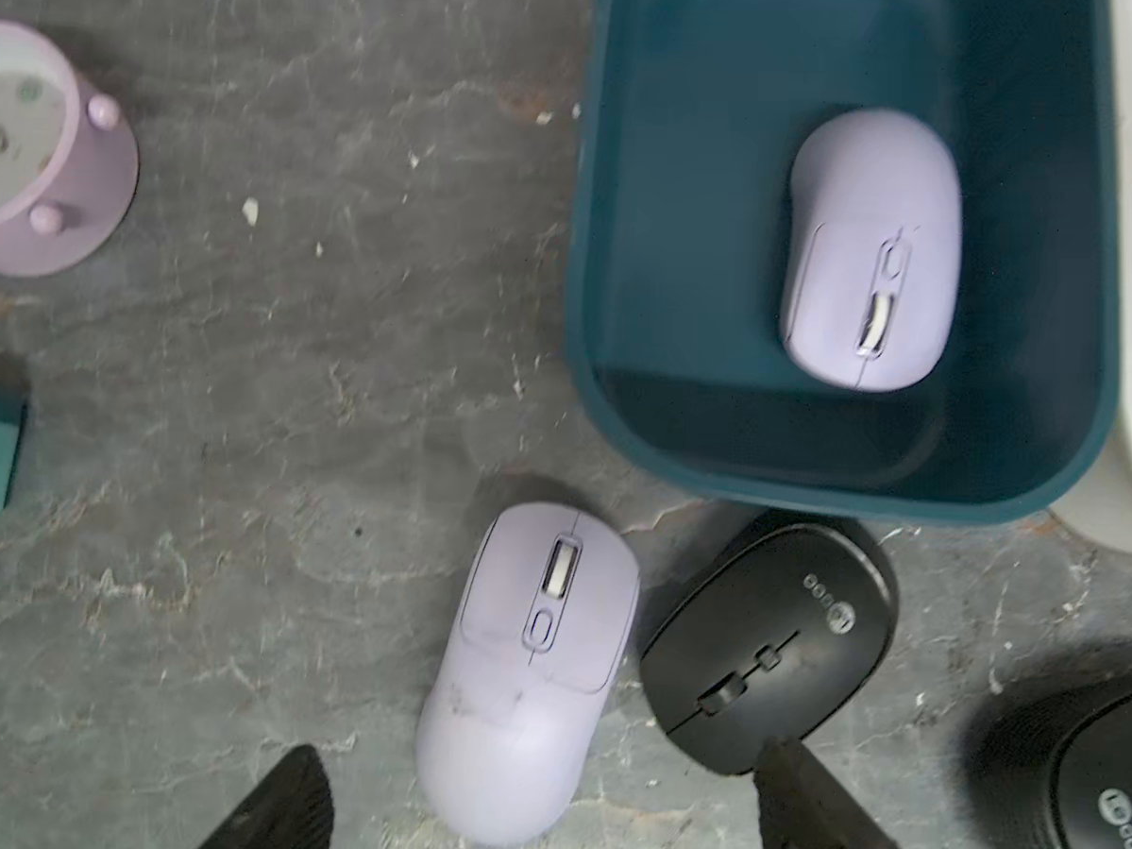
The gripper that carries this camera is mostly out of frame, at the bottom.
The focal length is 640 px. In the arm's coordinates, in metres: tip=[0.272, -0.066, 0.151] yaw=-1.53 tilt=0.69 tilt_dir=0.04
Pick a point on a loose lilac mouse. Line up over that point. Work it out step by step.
Loose lilac mouse: pixel (528, 672)
Going straight down, the gripper lands at: (544, 681)
Error right in the picture ≈ -0.005 m
Error up in the picture ≈ 0.002 m
Picture right, in the arm's axes = (cos(yaw), sin(yaw)) = (cos(-1.53), sin(-1.53)) = (0.041, -0.999)
Picture up, in the arm's axes = (-sin(yaw), cos(yaw)) = (0.999, 0.041)
Move = error right × picture right + error up × picture up = -0.005 × (0.041, -0.999) + 0.002 × (0.999, 0.041) = (0.002, 0.005) m
Target = tip + move = (0.272, -0.066) + (0.002, 0.005) = (0.274, -0.061) m
Length of the move = √(0.002² + 0.005²) = 0.005 m
Lined up already (within 0.02 m)? 0.005 < 0.02, so yes
